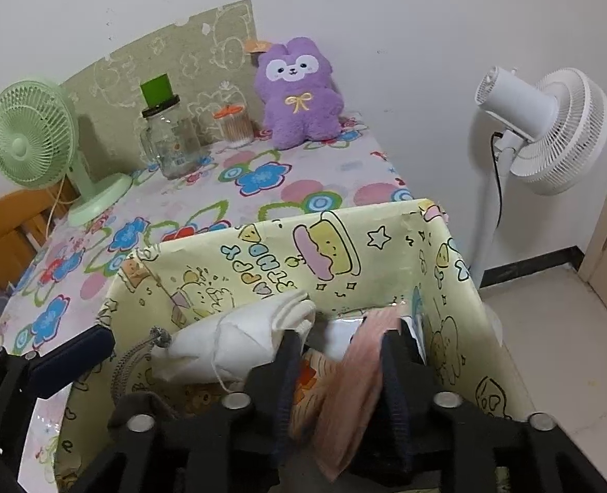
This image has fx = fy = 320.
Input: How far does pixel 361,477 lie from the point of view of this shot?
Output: 13.8 centimeters
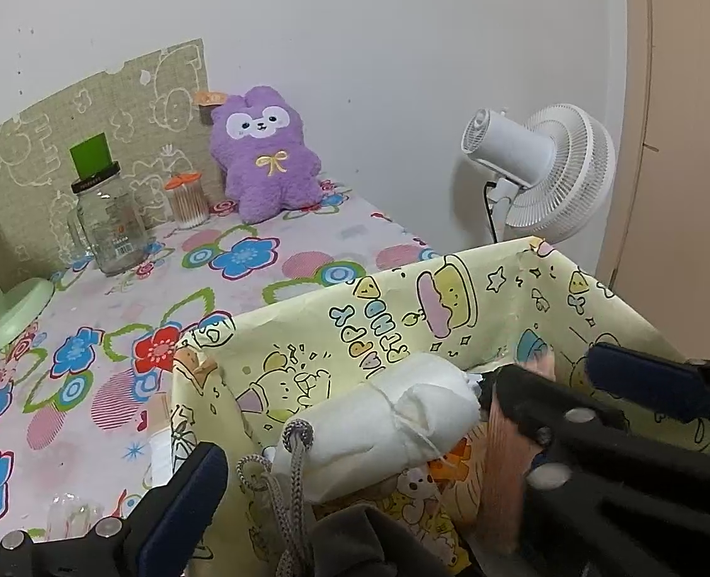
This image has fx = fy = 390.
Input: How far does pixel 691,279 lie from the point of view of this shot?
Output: 76.1 centimeters
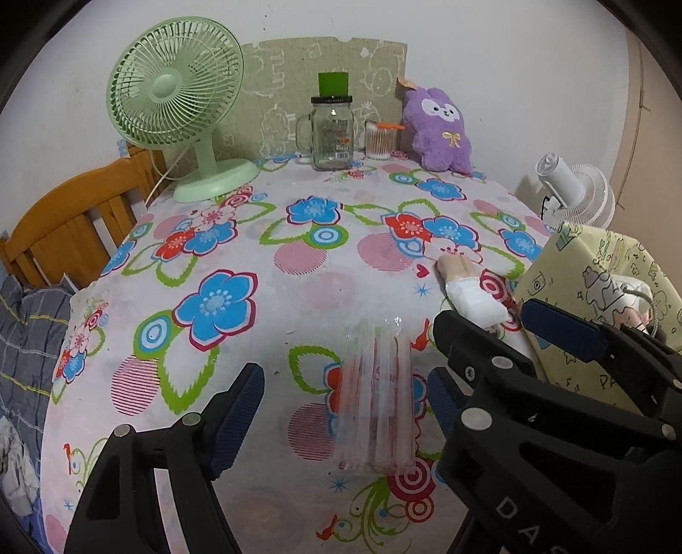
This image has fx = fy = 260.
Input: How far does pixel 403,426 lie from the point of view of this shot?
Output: 13.2 centimeters
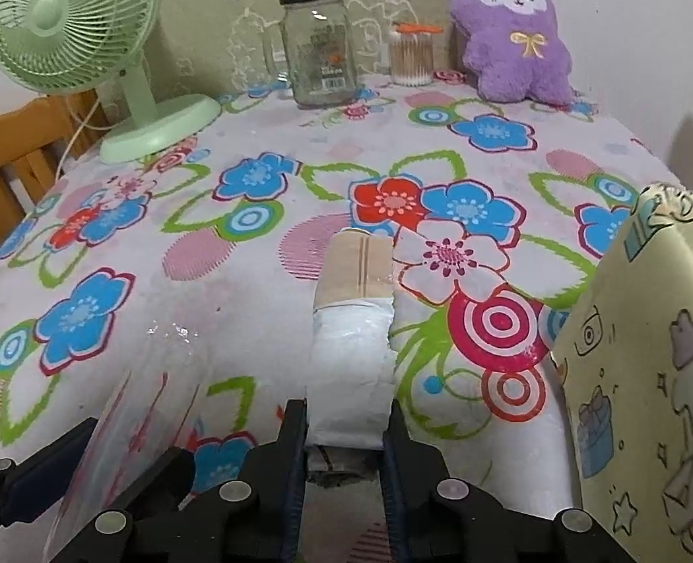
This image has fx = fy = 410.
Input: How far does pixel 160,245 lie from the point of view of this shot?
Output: 27.5 centimeters
